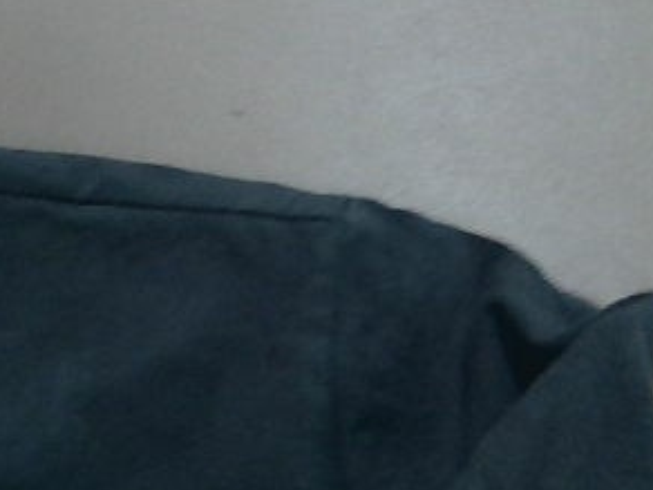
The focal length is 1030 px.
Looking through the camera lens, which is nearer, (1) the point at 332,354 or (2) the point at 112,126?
(1) the point at 332,354

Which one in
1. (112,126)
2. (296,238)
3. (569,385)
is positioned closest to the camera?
(569,385)

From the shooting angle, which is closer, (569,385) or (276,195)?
(569,385)

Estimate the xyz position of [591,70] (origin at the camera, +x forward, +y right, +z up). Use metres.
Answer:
(0.304, 0.073, 0.048)

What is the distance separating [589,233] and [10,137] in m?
0.16

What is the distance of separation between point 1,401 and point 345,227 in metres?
0.10

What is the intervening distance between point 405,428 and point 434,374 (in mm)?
16

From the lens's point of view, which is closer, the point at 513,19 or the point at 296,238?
the point at 296,238

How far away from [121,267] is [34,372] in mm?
36

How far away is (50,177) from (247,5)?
82 millimetres

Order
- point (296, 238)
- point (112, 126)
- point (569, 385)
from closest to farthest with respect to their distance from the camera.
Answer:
point (569, 385)
point (296, 238)
point (112, 126)

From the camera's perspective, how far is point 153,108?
0.983 feet

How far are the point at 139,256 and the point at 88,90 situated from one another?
60 millimetres

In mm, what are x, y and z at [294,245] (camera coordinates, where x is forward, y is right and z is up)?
(271, -9, 0)

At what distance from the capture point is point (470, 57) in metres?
0.31

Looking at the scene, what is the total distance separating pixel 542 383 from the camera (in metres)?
0.24

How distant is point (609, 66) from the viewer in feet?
1.00

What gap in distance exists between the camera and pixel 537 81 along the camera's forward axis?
30.2cm

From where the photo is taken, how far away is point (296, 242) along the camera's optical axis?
0.27 metres

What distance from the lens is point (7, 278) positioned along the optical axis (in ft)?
0.88

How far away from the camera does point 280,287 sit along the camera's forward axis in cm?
26.6

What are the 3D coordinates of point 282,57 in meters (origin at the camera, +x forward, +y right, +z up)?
(0.308, -0.013, 0.054)

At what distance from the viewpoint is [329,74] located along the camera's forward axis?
305 mm
